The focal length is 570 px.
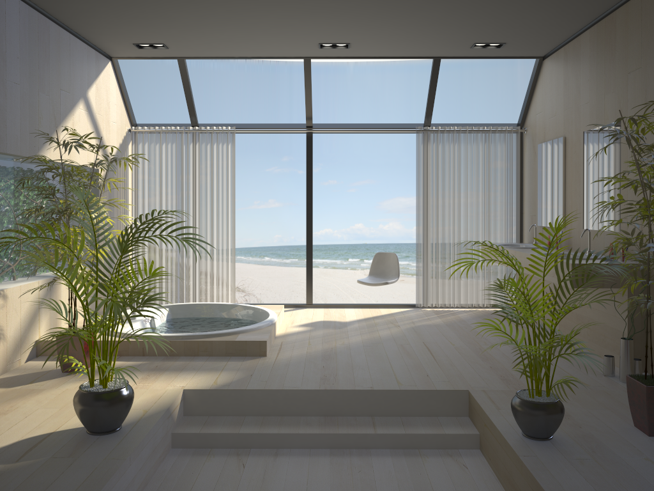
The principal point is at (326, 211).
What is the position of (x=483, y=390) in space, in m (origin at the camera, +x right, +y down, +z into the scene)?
(1.00, 1.14, 3.61)

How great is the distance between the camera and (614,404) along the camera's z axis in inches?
132

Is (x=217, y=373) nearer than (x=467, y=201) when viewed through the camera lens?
Yes

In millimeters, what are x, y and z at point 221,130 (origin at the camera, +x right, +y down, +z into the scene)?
(-1206, -926, 6488)

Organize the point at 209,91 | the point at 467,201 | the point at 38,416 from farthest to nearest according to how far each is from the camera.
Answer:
the point at 209,91 → the point at 467,201 → the point at 38,416

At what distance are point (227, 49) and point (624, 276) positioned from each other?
4.25 metres

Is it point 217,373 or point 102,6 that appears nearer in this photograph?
point 217,373

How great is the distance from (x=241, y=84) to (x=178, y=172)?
34.6 ft

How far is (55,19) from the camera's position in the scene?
4.75 metres

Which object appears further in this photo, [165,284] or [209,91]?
[209,91]

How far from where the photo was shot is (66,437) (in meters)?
2.87

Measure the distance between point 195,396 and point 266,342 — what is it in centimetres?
90

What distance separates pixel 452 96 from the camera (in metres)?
16.5

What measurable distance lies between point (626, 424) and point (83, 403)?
286 cm

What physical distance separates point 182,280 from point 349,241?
1064 cm

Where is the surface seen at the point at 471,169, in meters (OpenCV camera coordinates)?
(1.66, -0.49, 6.48)

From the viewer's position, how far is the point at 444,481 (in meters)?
2.97

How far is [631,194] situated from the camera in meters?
4.20

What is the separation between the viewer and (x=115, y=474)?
2494 millimetres

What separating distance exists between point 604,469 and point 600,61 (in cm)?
339

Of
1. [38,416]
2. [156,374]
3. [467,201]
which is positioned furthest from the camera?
[467,201]

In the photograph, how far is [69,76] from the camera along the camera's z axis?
198 inches

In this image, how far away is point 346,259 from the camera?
55.5 feet
